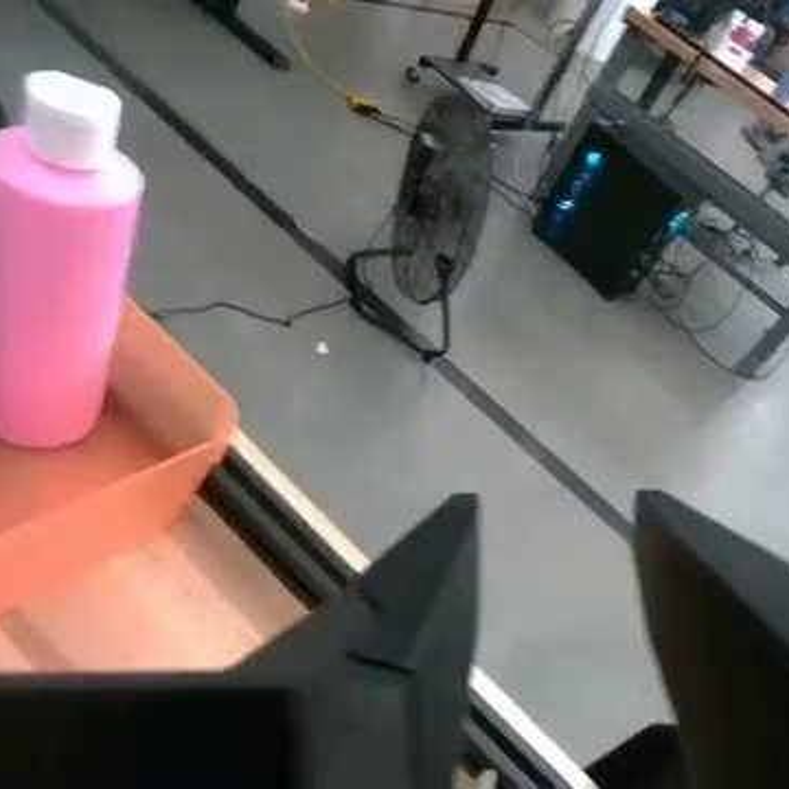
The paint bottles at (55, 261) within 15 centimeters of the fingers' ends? no
